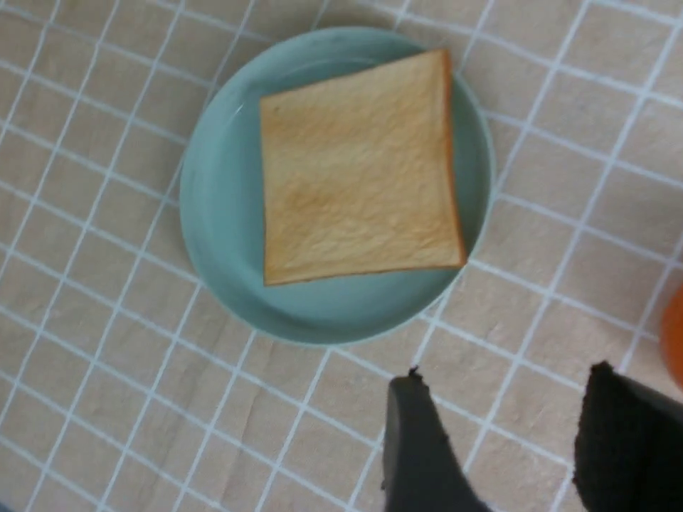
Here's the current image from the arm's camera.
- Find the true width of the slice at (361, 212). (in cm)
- 10.6 centimeters
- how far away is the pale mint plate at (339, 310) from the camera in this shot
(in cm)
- 38.8 centimeters
